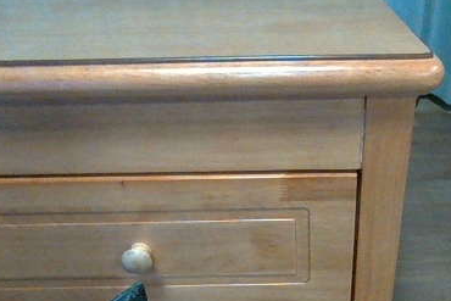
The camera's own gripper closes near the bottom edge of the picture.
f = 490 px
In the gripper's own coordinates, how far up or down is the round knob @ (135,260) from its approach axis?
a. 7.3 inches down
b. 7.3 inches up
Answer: a.
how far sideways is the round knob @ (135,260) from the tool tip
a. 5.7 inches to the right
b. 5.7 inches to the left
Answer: b.
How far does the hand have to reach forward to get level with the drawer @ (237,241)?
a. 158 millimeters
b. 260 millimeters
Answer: b.
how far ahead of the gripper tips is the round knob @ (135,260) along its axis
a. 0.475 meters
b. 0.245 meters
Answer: b.
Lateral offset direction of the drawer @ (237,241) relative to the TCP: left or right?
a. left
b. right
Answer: a.
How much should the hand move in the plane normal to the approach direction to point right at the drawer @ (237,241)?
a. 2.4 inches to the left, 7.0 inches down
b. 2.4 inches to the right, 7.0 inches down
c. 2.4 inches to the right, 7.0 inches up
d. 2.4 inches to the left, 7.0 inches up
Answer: a.
